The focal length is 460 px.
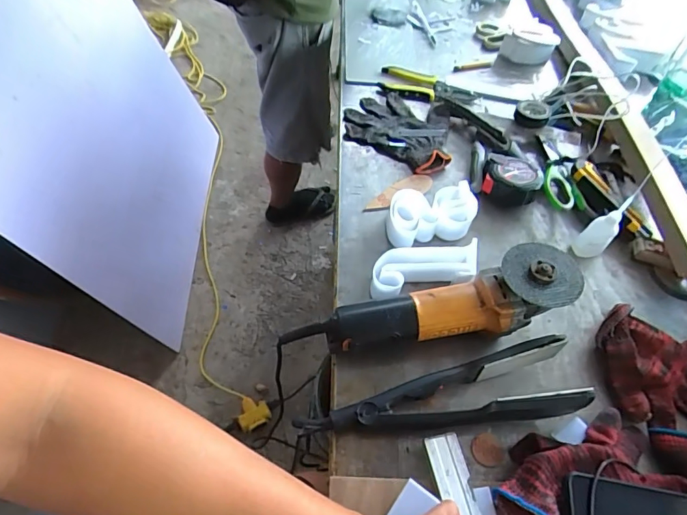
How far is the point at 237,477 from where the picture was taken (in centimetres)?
30.0

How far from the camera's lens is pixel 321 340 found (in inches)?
51.94

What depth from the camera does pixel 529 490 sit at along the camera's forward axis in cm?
43.6

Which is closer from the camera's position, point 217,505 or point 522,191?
point 217,505

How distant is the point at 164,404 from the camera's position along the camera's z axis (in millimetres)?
302

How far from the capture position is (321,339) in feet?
4.34

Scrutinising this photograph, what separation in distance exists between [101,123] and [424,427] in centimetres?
106.3

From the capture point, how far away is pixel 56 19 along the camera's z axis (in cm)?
103.8

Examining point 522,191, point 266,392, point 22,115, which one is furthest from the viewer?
point 266,392

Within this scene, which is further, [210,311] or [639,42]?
[210,311]

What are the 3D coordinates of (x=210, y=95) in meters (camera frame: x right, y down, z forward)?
(-0.525, -0.639, 1.820)

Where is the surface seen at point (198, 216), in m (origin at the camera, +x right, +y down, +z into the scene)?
(-0.471, -0.132, 1.492)

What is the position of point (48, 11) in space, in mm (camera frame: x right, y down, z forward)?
(-655, -545, 1022)

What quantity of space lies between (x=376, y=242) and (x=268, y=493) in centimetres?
39.1

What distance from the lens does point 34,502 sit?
0.27 m

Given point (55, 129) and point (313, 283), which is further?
point (313, 283)

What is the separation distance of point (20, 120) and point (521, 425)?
3.332ft

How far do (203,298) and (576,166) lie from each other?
3.483 ft

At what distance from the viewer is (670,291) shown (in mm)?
643

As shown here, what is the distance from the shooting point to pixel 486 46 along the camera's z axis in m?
0.95

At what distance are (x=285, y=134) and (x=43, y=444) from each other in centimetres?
93.4

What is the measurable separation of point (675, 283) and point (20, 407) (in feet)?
2.47

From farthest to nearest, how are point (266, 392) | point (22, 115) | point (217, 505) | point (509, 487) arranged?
1. point (266, 392)
2. point (22, 115)
3. point (509, 487)
4. point (217, 505)
